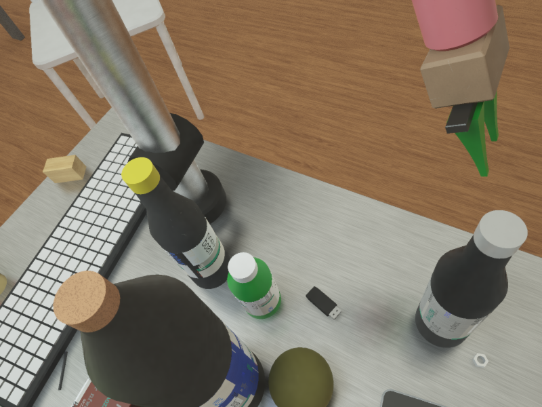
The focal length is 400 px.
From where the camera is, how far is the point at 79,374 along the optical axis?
513 mm

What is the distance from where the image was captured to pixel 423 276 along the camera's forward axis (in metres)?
0.503

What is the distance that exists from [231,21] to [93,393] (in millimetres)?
1895

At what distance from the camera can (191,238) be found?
1.423ft

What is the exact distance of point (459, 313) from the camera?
354 mm

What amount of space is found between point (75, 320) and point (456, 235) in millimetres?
467

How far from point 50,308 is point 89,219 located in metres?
0.141

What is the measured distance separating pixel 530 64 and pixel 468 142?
155.7cm

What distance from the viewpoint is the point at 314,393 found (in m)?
0.398

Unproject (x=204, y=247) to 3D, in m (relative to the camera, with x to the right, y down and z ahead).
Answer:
(-0.076, 0.051, 0.463)

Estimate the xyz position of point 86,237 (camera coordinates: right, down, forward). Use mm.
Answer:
(-279, 52, 604)

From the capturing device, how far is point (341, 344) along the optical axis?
477 mm

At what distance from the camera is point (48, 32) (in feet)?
4.343

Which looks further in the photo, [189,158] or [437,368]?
[189,158]

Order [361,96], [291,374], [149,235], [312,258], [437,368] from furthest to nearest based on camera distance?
[361,96] → [149,235] → [312,258] → [437,368] → [291,374]

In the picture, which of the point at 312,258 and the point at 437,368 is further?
the point at 312,258

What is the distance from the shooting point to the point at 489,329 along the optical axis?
45.8 cm
